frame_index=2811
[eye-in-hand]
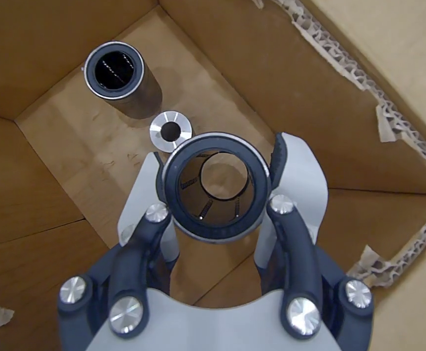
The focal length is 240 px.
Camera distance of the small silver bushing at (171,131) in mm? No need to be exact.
217

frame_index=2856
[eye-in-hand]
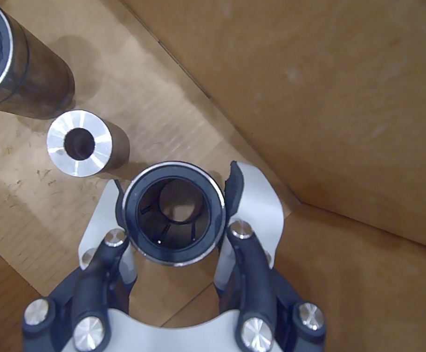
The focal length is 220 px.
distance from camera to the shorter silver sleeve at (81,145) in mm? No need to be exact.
125

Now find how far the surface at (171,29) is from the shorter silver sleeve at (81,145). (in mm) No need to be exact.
90

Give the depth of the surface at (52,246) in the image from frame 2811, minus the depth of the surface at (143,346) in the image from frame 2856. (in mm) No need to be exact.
146

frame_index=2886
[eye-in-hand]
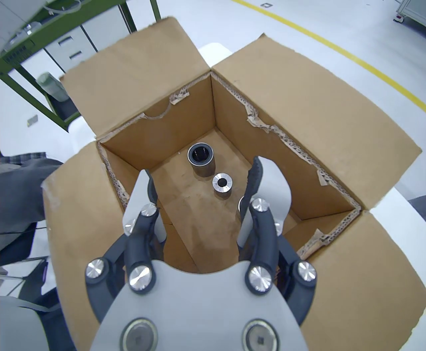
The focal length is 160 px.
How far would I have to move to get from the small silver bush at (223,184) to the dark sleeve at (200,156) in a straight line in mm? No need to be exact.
76

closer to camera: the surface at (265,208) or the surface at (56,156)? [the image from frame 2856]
surface at (265,208)

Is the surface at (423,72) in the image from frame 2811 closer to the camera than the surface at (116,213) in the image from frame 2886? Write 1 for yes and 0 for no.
1

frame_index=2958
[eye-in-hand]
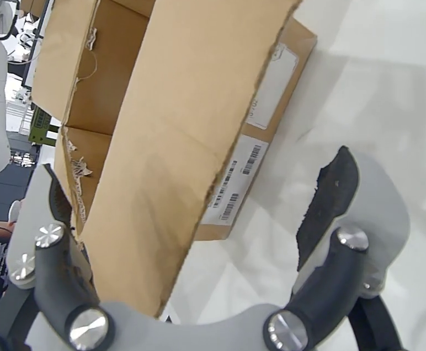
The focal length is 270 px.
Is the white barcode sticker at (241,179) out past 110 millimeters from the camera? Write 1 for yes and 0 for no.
1

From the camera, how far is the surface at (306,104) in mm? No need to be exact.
249

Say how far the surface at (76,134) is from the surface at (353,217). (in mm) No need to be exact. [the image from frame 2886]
648

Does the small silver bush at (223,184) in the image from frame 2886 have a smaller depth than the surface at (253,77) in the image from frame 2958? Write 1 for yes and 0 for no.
0

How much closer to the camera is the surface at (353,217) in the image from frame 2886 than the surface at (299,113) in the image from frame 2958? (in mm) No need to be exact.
94

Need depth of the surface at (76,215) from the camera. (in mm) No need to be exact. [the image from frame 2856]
165

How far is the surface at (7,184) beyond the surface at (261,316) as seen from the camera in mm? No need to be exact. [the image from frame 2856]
93

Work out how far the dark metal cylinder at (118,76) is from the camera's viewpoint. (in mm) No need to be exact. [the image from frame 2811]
214

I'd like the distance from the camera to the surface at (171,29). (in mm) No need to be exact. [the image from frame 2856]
131

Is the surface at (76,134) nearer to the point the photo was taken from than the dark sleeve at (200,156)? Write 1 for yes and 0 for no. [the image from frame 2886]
0

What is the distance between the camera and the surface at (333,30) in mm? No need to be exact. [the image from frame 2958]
233

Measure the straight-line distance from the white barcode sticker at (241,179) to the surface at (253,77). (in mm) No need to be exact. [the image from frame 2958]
197

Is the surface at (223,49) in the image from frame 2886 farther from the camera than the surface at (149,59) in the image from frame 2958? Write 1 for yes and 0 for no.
1

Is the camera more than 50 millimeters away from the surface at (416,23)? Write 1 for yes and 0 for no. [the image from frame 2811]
1

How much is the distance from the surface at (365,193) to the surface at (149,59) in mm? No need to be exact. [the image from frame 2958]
131

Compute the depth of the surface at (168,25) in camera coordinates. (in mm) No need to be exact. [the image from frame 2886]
264

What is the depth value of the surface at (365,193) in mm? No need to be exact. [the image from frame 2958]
82

